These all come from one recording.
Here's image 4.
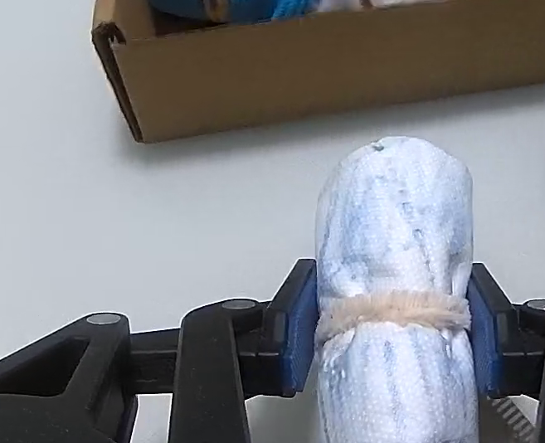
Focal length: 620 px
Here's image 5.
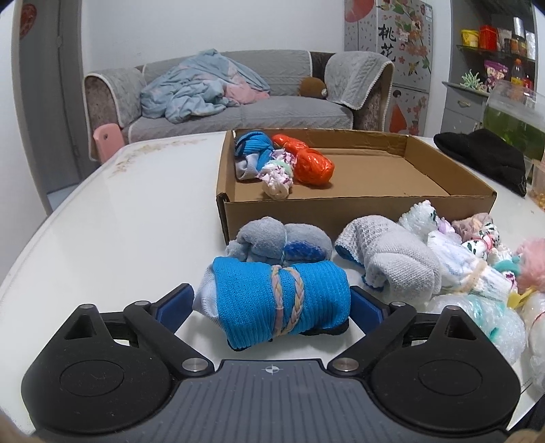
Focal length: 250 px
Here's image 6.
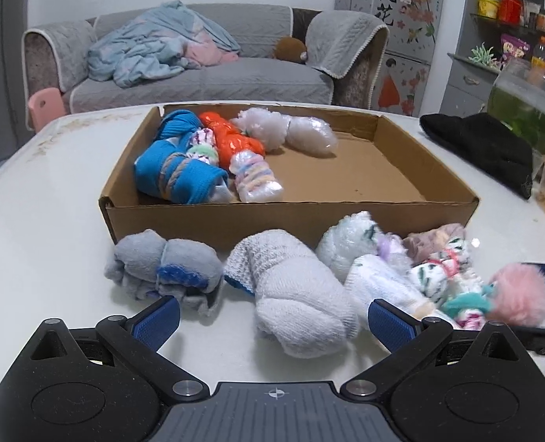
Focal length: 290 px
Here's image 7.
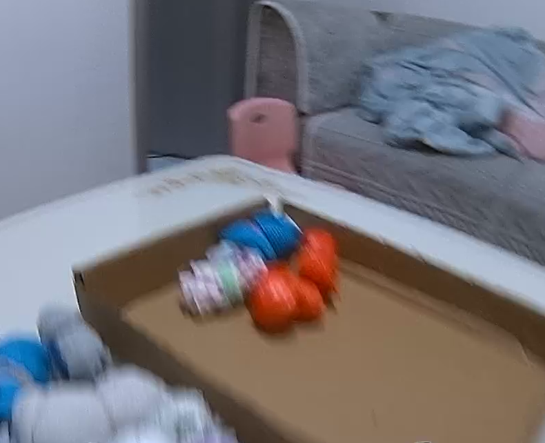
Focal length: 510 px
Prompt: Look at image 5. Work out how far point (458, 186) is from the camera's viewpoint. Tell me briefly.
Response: Estimated at 28.7 centimetres.

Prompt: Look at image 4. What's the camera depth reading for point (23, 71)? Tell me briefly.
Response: About 26.7 centimetres.

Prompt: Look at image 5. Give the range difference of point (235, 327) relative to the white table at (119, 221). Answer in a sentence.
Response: My estimate is -14.0 centimetres.

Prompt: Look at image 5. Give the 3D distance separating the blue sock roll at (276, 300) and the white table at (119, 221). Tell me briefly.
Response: Around 22.8 centimetres.

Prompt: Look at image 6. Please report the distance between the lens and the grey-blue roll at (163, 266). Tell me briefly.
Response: 15.9 centimetres.

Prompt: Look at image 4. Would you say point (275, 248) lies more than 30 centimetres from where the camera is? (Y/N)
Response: N

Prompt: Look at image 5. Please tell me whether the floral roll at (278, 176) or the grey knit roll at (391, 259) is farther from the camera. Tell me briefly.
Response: The floral roll.

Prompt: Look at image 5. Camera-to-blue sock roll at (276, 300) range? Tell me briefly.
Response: About 12.7 centimetres from the camera.

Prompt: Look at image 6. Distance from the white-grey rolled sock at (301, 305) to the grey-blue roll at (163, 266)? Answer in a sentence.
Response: It's about 8.2 centimetres.

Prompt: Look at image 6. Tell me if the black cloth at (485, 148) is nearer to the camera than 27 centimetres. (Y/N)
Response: N

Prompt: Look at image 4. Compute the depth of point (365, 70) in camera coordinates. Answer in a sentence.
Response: I'd estimate 20.5 centimetres.

